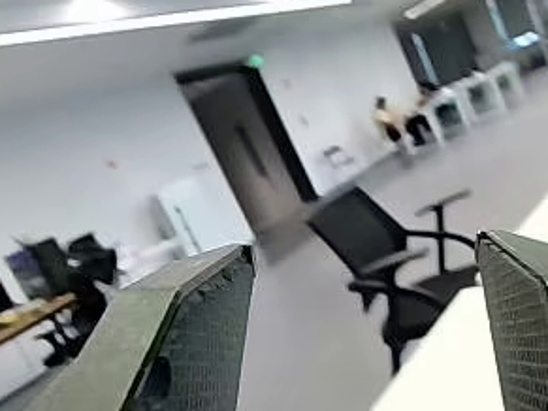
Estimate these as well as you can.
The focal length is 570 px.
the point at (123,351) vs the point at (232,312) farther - the point at (232,312)
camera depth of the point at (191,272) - 81mm
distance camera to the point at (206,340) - 76mm
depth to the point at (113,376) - 63mm
